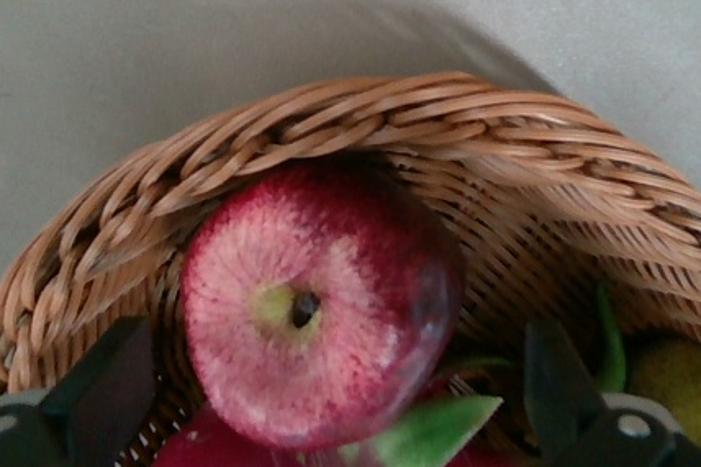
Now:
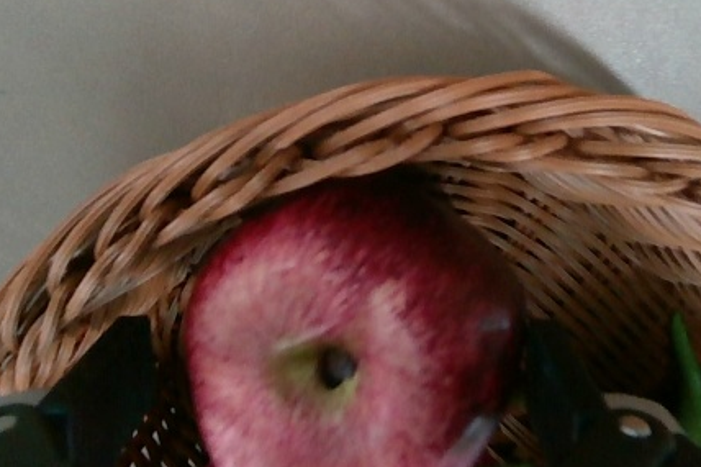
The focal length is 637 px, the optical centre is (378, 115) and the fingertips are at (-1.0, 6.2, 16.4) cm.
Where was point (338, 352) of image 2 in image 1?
[304, 293]
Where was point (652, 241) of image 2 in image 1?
[572, 218]
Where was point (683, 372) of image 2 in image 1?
[606, 334]
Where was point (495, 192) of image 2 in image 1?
[440, 178]
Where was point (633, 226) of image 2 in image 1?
[554, 205]
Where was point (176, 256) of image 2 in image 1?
[164, 234]
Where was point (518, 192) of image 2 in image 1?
[459, 178]
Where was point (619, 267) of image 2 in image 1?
[550, 244]
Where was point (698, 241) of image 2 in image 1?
[604, 214]
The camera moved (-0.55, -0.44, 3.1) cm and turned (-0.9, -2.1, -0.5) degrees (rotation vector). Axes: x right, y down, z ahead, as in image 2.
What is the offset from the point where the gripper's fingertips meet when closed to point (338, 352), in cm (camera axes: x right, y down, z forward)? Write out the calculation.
Same point in image 1: (304, 293)
Lens distortion: small
With the camera's turn undone = (304, 293) rotated by (0.9, 2.1, 0.5) degrees = (326, 281)
Disparity in y = 281 − 352 = -71 px
Pixels from centre = 281 − 115 = 166 px
Depth = (focal length × move down − pixels from centre × move ahead) / disparity = (637 × (-0.44) − 166 × 3.1) / (-71) = (-280.28 − 514.6) / (-71) = -794.88 / (-71) = 11.2 cm
Right of the camera = (x − centre x) × depth / focal length = (338 − 378) × 11.2 / 637 = -0.7 cm
Down from the camera = (y − centre y) × depth / focal length = (352 − 115) × 11.2 / 637 = 4.2 cm
From the fingertips = (right, down, depth) − fingertips = (-0.7, 4.2, 11.2) − (-1.0, 6.2, 16.4) = (0.3, -2.0, -5.2) cm
Would the fingertips close on that exact spot? no
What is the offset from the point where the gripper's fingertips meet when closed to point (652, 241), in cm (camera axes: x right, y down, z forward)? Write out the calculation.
Same point in image 1: (572, 218)
Lens distortion: small
With the camera's turn undone = (572, 218) rotated by (0.9, 2.1, 0.5) degrees = (596, 211)
Disparity in x = 596 − 652 = -56 px
Pixels from centre = 596 − 378 = 218 px
Depth = (focal length × move right − pixels from centre × move ahead) / disparity = (637 × (-0.55) − 218 × 3.1) / (-56) = (-350.35 − 675.8) / (-56) = -1026.15 / (-56) = 18.3 cm
Right of the camera = (x − centre x) × depth / focal length = (652 − 378) × 18.3 / 637 = 7.9 cm
Down from the camera = (y − centre y) × depth / focal length = (241 − 115) × 18.3 / 637 = 3.6 cm
From the fingertips = (right, down, depth) − fingertips = (7.9, 3.6, 18.3) − (-1.0, 6.2, 16.4) = (8.9, -2.6, 1.9) cm
Would the fingertips close on that exact spot? no
